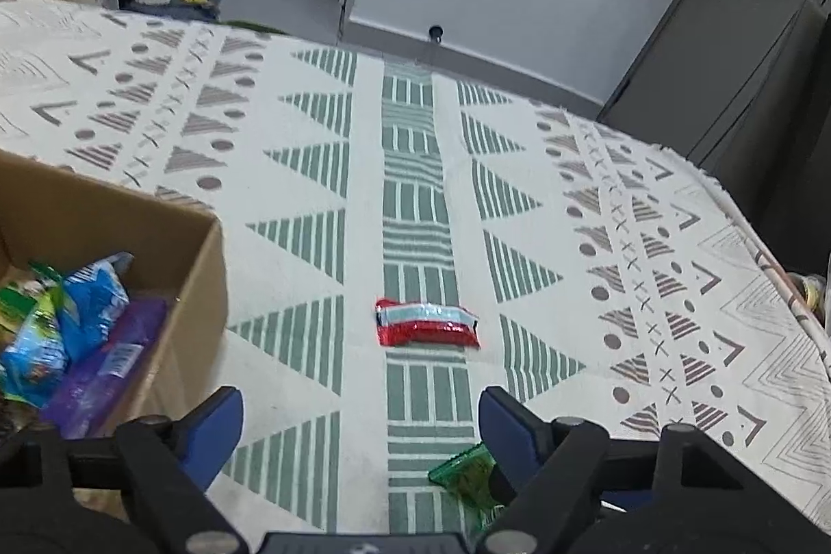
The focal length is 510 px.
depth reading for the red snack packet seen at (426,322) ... 32.8 cm
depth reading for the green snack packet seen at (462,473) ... 26.6 cm
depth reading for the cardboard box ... 20.9 cm
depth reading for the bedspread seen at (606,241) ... 45.0 cm
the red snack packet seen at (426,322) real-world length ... 7.1 cm
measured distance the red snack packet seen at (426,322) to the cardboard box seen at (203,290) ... 16.3 cm
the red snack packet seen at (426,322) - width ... 2.7 cm
